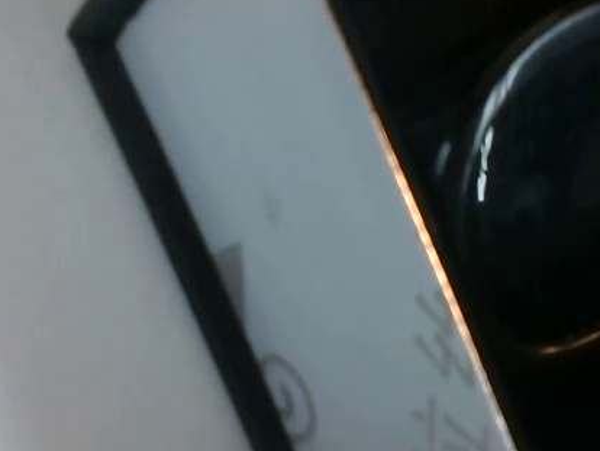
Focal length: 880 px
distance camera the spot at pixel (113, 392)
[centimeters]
8.7
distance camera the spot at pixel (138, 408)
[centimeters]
8.8
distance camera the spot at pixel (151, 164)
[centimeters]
9.3
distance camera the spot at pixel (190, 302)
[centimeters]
9.3
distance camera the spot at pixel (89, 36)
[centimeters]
9.3
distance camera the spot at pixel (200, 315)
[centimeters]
9.3
